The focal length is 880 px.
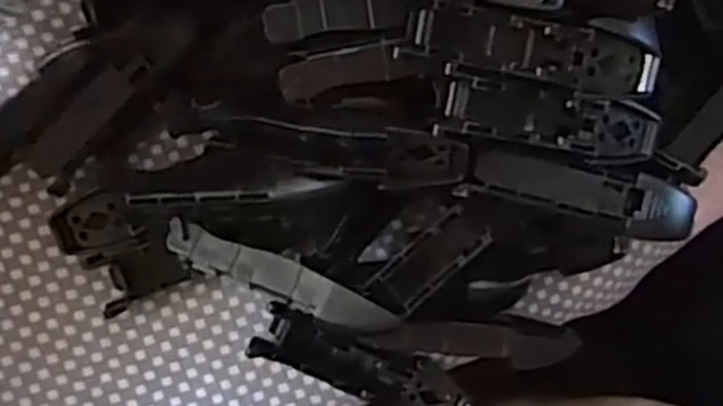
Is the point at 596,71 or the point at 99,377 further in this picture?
the point at 99,377

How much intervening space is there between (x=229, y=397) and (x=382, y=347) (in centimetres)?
5.1

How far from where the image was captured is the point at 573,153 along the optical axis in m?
0.232

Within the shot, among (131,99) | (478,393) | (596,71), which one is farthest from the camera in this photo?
(478,393)

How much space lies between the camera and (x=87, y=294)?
27.1 cm

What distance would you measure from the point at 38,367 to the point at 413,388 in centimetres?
11.2

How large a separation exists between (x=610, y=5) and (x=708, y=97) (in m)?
0.054

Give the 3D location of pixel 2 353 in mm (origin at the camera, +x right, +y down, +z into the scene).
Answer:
(-105, 45, 270)

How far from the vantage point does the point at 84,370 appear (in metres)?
0.271

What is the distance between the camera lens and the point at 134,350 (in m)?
0.272

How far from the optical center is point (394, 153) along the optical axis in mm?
236

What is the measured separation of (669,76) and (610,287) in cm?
7.2

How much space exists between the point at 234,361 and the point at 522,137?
114 millimetres

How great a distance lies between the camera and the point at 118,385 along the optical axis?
27.1 cm

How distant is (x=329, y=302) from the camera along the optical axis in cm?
23.3

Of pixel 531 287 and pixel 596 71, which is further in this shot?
pixel 531 287

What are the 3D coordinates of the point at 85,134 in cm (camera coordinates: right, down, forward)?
(-7.7, -1.9, 25.6)

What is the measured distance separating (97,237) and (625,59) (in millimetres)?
159

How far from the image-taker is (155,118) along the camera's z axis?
0.860ft

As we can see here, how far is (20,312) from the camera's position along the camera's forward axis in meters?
0.270

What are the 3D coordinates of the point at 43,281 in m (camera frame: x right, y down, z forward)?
(-0.094, 0.023, 0.270)

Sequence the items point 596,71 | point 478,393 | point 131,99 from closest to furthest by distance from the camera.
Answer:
point 596,71, point 131,99, point 478,393

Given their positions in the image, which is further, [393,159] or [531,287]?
[531,287]
